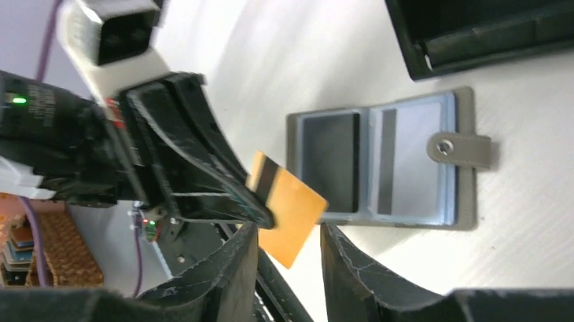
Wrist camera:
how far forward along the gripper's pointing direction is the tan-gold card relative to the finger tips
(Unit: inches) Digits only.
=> 1.7
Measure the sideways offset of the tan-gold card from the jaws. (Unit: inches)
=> 0.2 to the right
